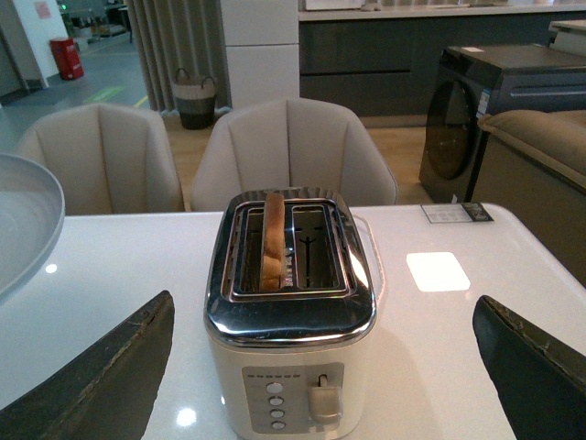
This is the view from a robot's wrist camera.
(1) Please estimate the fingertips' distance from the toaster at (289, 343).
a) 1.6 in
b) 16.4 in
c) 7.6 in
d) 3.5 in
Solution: c
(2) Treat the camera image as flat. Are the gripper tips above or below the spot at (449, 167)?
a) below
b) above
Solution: a
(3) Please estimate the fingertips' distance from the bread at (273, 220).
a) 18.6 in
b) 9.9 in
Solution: b
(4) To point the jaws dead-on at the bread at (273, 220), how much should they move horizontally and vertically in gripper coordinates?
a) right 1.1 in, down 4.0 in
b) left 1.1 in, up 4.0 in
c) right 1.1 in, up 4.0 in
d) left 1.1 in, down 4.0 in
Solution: d
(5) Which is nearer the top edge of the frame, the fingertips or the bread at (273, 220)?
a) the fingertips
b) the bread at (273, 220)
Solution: b
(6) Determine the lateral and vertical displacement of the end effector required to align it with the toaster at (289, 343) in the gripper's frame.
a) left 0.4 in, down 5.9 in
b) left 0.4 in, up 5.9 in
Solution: a
